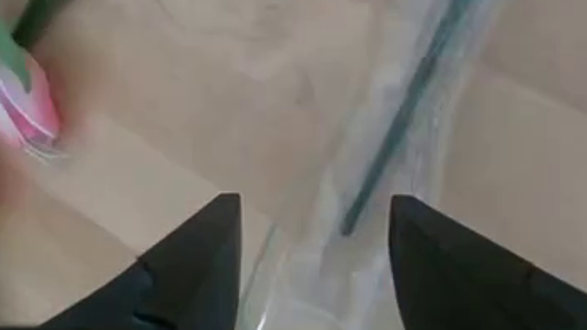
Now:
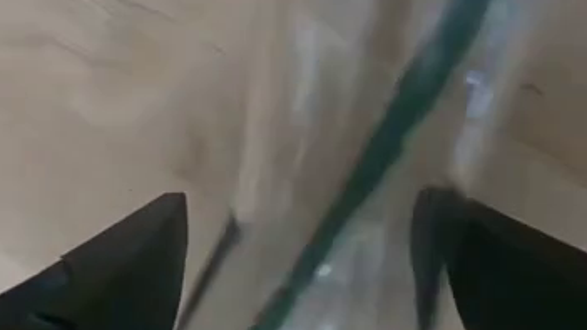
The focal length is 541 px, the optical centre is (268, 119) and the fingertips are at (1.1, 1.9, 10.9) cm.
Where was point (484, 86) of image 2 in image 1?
[465, 56]
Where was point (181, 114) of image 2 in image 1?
[299, 68]
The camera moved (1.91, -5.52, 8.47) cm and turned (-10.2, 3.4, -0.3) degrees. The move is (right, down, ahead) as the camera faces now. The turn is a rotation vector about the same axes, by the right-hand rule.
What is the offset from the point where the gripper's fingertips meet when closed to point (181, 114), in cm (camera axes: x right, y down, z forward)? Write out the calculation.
Match in image 1: (299, 68)
Lens distortion: small
Without the rotation = (299, 68) rotated by (10.2, -3.4, 0.3) degrees = (268, -32)
Disparity in y = -32 - 114 = -146 px
Pixels from centre = -32 - 119 = -151 px
Depth = (focal length * move down - pixels from centre * move ahead) / disparity = (541 * (-5.52) - (-151) * 8.47) / (-146) = (-2986.32 - (-1278.97)) / (-146) = -1707.35 / (-146) = 11.7 cm
Right of the camera = (x - centre x) * depth / focal length = (181 - 268) * 11.7 / 541 = -1.9 cm
Down from the camera = (y - centre y) * depth / focal length = (114 - 119) * 11.7 / 541 = -0.1 cm
From the fingertips = (right, down, depth) - fingertips = (-1.9, -0.1, 11.7) - (1.1, 1.9, 10.9) = (-3.0, -2.0, 0.8) cm
Would the fingertips close on that exact spot? maybe
